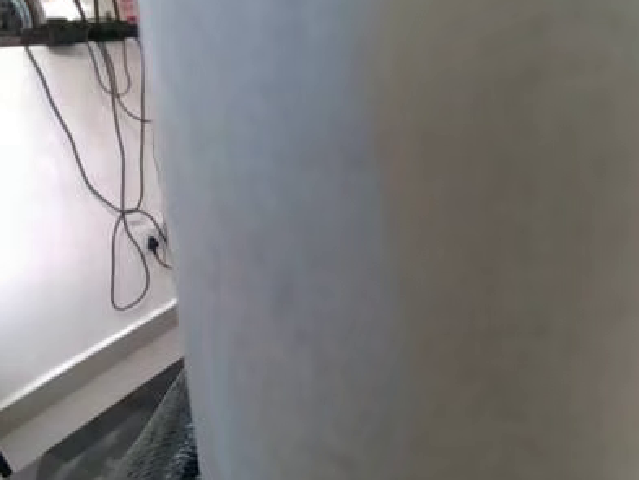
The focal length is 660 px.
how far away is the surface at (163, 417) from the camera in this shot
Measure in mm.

74 mm

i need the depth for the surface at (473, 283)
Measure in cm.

4.8 cm

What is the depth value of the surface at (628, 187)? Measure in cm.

4.7 cm

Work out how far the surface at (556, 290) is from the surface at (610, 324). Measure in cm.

0.6 cm

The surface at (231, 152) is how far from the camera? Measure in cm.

5.0 cm

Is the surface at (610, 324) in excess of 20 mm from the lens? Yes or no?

yes

